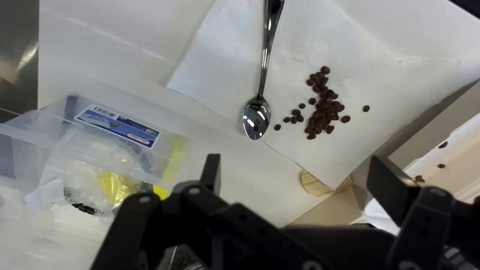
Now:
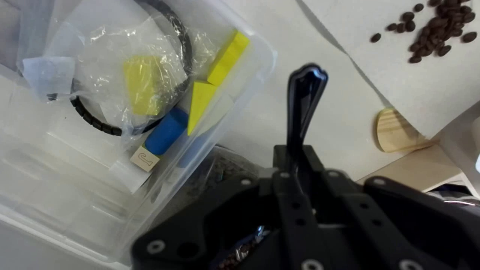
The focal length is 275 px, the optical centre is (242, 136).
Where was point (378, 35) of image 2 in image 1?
[278, 125]
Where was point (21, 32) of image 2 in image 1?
[17, 161]
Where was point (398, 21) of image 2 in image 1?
[290, 115]
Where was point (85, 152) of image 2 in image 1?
[87, 227]
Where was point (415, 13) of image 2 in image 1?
[301, 110]
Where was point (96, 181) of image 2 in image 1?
[101, 244]
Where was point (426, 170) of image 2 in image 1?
[340, 211]
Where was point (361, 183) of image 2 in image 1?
[302, 218]
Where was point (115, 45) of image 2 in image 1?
[87, 167]
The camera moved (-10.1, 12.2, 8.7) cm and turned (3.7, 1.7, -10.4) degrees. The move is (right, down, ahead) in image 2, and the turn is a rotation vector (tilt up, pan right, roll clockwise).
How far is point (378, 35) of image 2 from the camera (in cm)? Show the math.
In image 1: (278, 125)
Lens distortion: small
Corrected for the turn = (278, 125) rotated by (-3.7, -1.7, 10.4) degrees = (270, 149)
Shift in y = 149 − 35 = 114 px
Pixels from centre = 149 − 136 = 13 px
Depth = (focal length × move down − pixels from centre × move ahead) / shift = (275 × 12.2 − 13 × 8.7) / 114 = (3355 − 113.1) / 114 = 3241.9 / 114 = 28.4 cm
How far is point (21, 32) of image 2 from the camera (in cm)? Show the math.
In image 1: (17, 161)
Lens distortion: small
Corrected for the turn = (17, 161) rotated by (-3.7, -1.7, 10.4) degrees = (0, 137)
Shift in y = 137 − 32 = 105 px
Pixels from centre = 137 − 136 = 1 px
Depth = (focal length × move down − pixels from centre × move ahead) / shift = (275 × 12.2 − 1 × 8.7) / 105 = (3355 − 8.7) / 105 = 3346.3 / 105 = 31.9 cm
